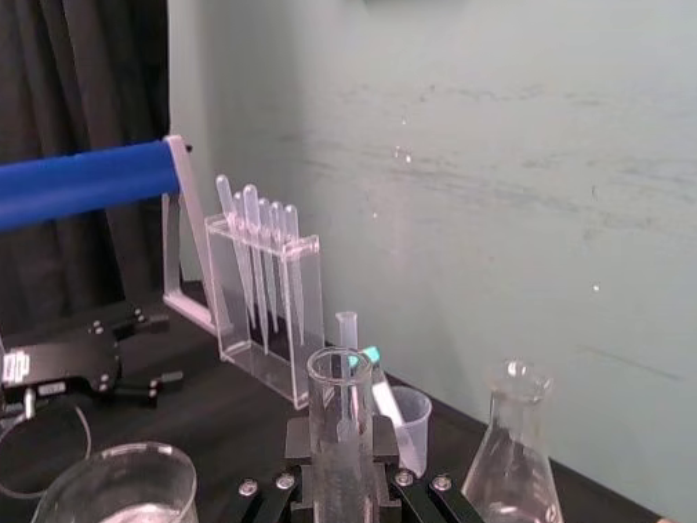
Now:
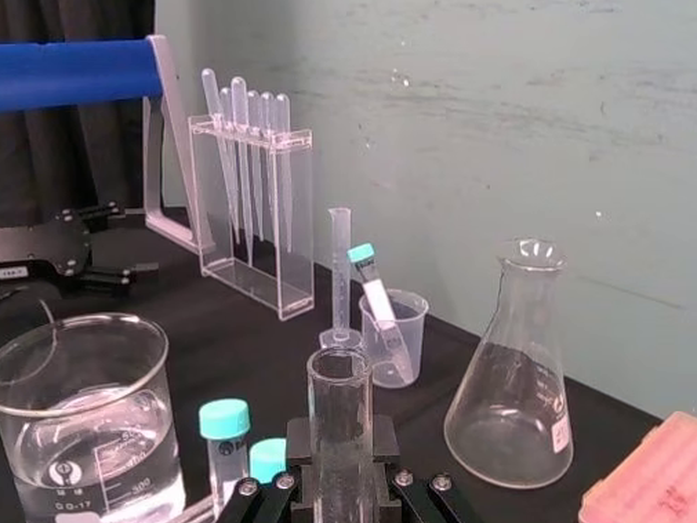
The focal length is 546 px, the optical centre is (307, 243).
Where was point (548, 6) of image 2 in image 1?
[537, 96]
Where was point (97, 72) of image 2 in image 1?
[120, 176]
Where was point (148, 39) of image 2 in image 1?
[166, 140]
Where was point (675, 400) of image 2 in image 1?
[683, 469]
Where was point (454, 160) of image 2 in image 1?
[457, 233]
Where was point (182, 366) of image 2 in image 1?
[206, 462]
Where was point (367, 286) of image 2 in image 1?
[375, 388]
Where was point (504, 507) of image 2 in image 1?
out of view
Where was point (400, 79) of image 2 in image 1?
[403, 155]
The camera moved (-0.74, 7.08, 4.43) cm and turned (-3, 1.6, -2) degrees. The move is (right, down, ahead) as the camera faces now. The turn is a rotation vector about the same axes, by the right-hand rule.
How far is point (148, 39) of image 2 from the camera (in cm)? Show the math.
Same point in image 1: (166, 140)
Lens distortion: small
With the camera's turn undone = (166, 140) rotated by (3, -1.6, 2) degrees = (152, 104)
Disparity in y = 104 − 39 = 65 px
Pixels from centre = 104 − 243 = -139 px
Depth = (focal length × move down − pixels from centre × move ahead) ÷ disparity = (546 × 7.08 − (-139) × 4.43) ÷ 65 = (3865.68 − (-615.77)) ÷ 65 = 4481.45 ÷ 65 = 68.9 cm
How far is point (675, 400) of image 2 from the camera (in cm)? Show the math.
Same point in image 1: (683, 469)
Lens distortion: small
With the camera's turn undone = (683, 469) rotated by (3, -1.6, 2) degrees = (646, 445)
Disparity in y = 445 − 400 = 45 px
Pixels from centre = 445 − 243 = 202 px
Depth = (focal length × move down − pixels from centre × move ahead) ÷ disparity = (546 × 7.08 − 202 × 4.43) ÷ 45 = (3865.68 − 894.86) ÷ 45 = 2970.82 ÷ 45 = 66.0 cm
